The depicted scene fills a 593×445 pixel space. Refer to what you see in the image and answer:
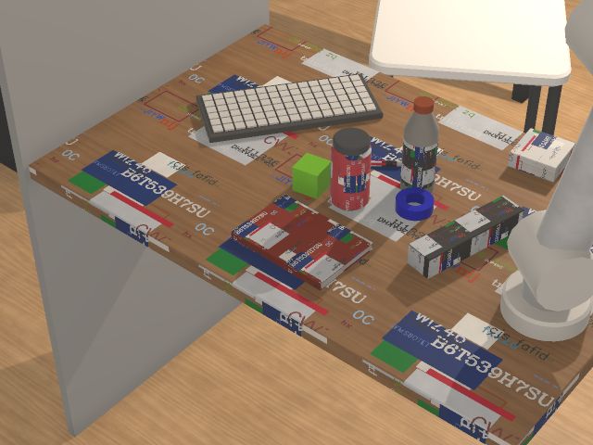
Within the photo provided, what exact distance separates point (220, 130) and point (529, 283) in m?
0.631

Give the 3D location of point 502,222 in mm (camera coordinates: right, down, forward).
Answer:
(304, 1, 1685)

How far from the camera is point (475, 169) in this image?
72.61 inches

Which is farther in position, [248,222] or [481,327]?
[248,222]

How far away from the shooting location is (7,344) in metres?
2.474

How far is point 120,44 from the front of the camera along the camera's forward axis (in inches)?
75.19

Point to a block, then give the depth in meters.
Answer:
(311, 175), 1.761 meters

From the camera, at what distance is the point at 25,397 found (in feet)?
7.731

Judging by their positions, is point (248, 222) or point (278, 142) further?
point (278, 142)

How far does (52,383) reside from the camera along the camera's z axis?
7.828 feet

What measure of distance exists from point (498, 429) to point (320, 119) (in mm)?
699

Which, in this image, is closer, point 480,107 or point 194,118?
point 194,118

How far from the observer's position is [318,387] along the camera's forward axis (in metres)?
2.375

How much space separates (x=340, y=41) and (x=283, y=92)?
151.2 centimetres

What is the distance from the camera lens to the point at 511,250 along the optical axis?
154.5cm

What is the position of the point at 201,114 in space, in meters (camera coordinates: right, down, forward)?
(-0.162, -0.184, 1.950)

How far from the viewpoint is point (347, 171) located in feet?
5.602

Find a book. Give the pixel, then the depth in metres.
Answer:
(302, 241), 1.686 metres

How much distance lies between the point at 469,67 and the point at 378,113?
1.968 feet
